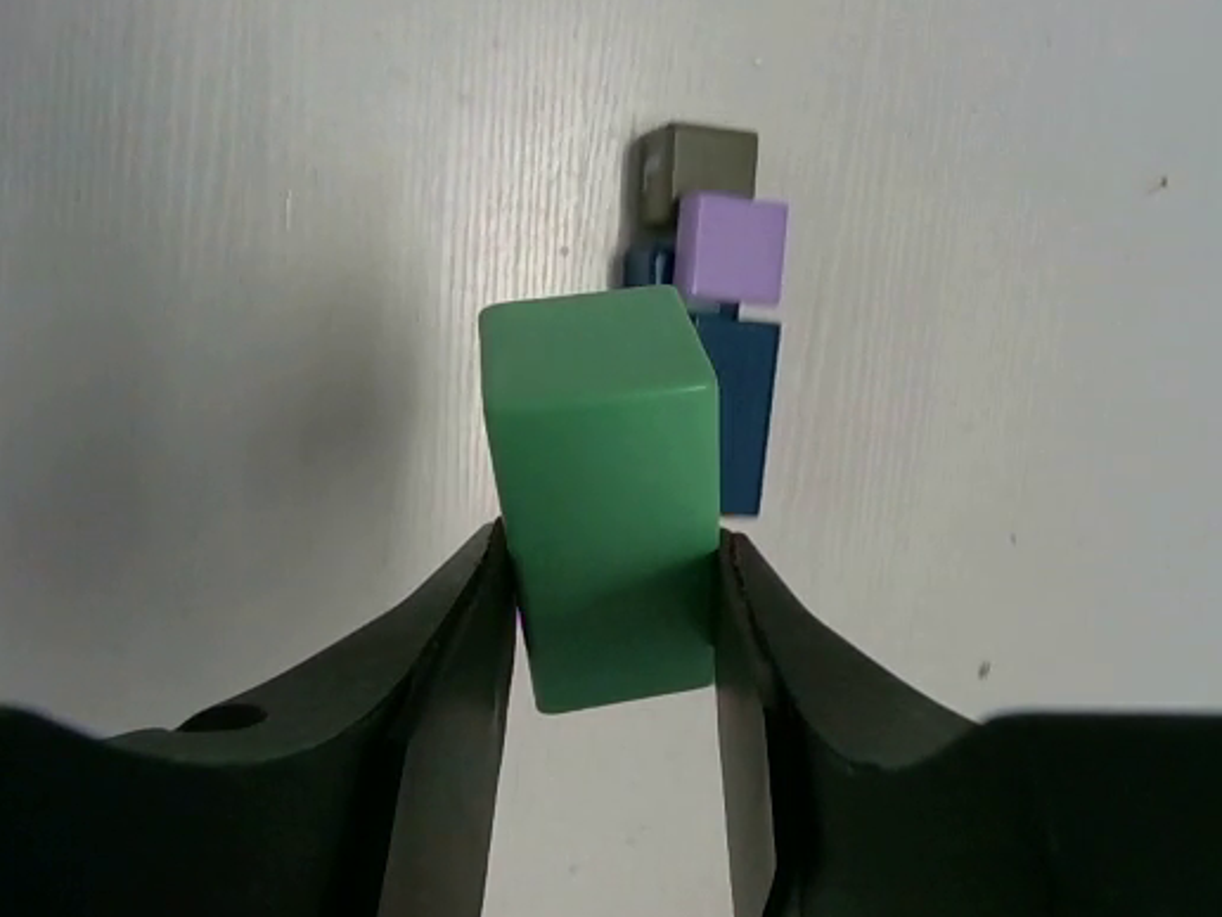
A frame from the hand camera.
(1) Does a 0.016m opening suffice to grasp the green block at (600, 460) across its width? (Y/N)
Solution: N
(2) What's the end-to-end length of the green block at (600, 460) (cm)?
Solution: 6.6cm
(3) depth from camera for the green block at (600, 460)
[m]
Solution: 0.125m
